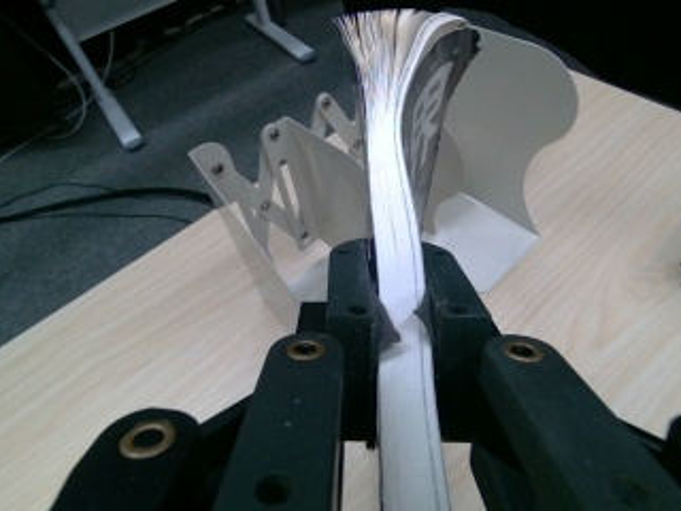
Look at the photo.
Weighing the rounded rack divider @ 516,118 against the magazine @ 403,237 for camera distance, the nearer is the magazine.
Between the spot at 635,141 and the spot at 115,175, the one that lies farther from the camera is the spot at 115,175.
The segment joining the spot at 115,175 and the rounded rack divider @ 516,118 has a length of 61.3 inches.
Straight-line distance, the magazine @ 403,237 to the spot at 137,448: 2.4 inches.
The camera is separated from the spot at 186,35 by 87.2 inches.
